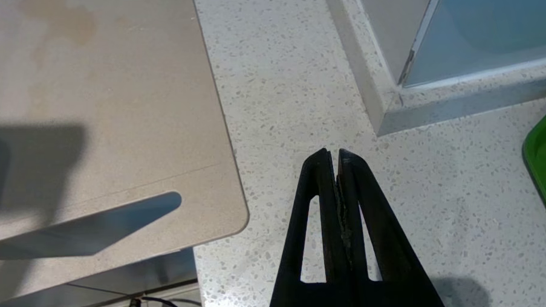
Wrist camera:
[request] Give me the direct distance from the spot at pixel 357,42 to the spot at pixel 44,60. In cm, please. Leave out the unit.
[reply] 29.7
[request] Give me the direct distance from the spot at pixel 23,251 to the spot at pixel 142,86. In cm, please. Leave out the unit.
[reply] 17.2
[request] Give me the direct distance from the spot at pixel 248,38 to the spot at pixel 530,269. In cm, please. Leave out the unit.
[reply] 31.8
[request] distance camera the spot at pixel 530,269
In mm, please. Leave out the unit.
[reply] 279
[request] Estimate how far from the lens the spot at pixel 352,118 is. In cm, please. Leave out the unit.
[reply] 34.4
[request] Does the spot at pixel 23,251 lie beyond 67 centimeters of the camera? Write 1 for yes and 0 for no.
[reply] 0
